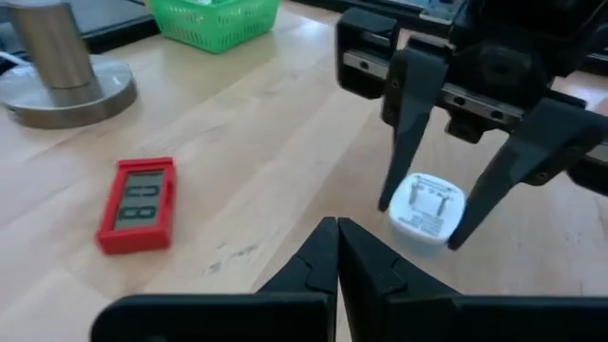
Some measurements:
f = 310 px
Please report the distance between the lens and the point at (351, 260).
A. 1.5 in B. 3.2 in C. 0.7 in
B. 3.2 in
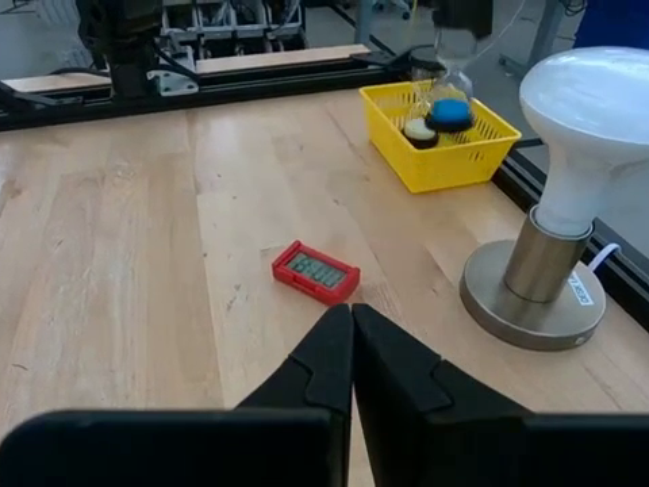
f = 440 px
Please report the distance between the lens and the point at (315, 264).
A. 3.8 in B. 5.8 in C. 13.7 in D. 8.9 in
C. 13.7 in
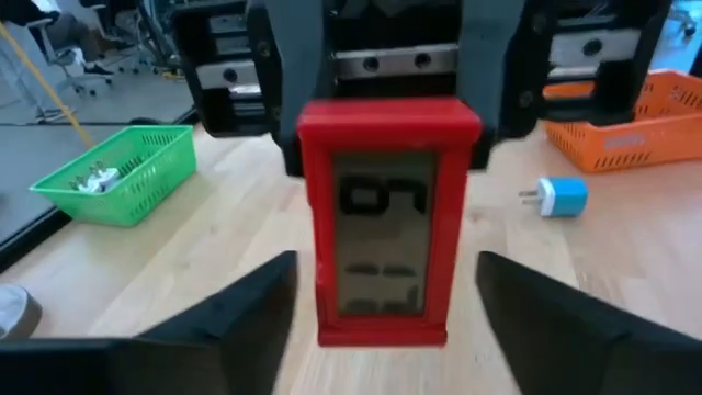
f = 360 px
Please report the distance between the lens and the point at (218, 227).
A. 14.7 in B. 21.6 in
A. 14.7 in
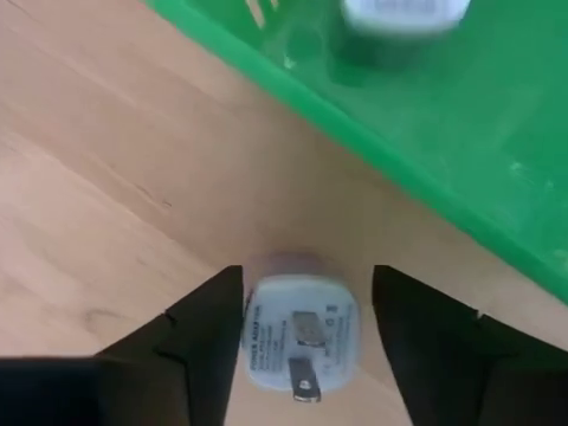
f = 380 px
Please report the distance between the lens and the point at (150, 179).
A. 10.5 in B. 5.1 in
B. 5.1 in
